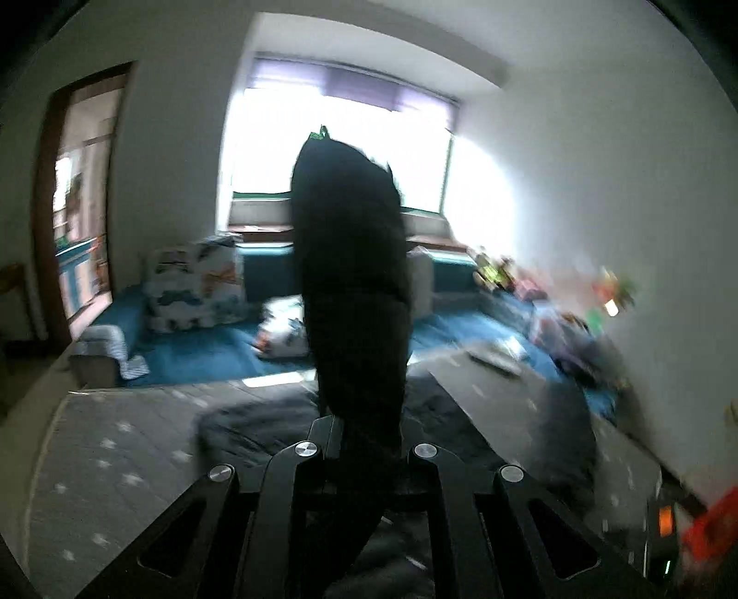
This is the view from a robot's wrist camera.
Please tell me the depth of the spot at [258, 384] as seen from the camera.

524 millimeters

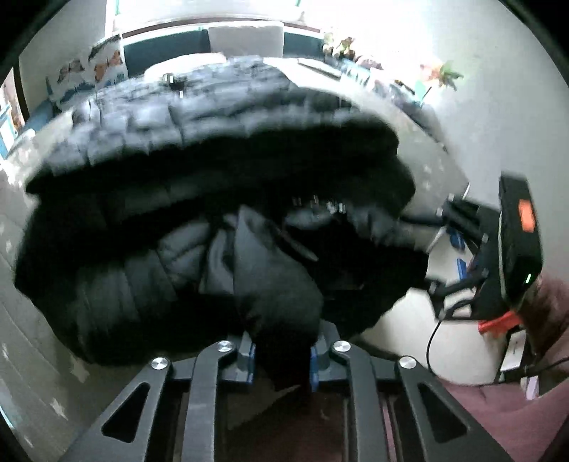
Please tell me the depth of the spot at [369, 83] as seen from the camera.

1524 millimeters

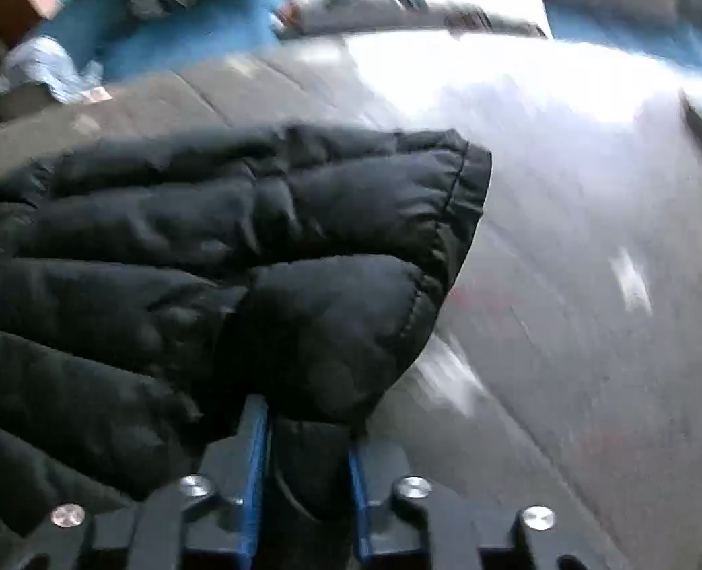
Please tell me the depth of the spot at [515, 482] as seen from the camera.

159 millimeters

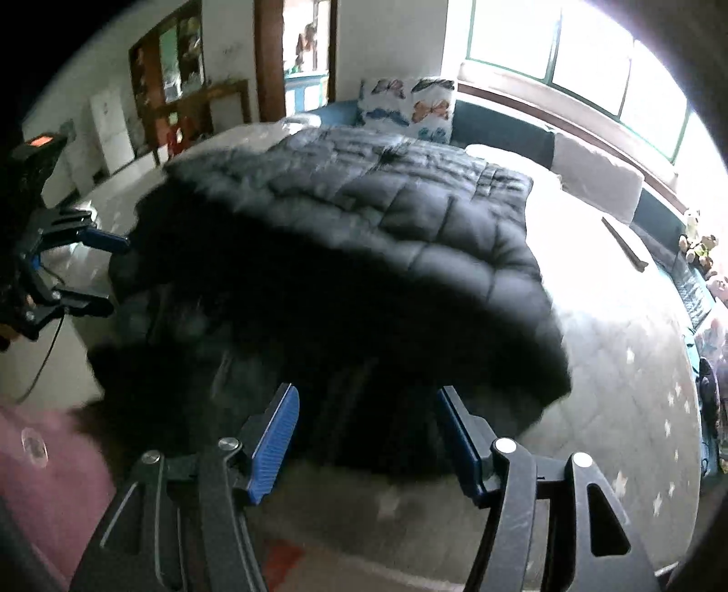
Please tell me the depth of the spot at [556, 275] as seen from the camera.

312 millimeters

